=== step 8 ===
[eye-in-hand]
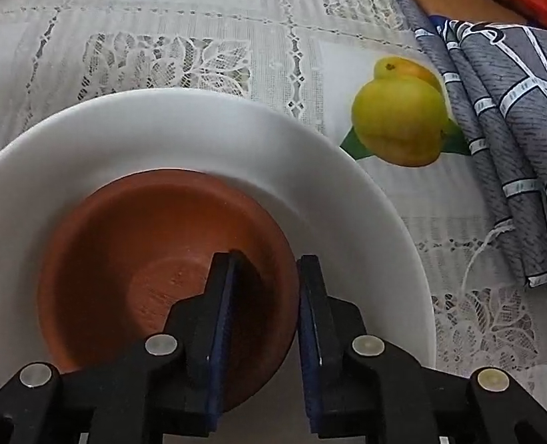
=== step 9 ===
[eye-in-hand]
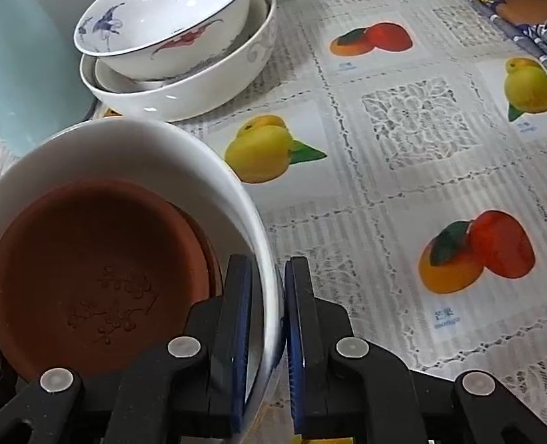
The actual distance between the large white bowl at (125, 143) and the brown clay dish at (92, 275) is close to 4.6 cm.
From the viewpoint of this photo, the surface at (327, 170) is 30.1 cm away.
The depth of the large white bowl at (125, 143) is 12.9 cm.
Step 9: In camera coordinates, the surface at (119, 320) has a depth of 12.4 cm.
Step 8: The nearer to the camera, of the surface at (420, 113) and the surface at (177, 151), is the surface at (177, 151).
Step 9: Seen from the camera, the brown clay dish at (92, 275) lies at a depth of 12.7 cm.
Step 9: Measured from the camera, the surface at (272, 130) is 32.2 cm away.
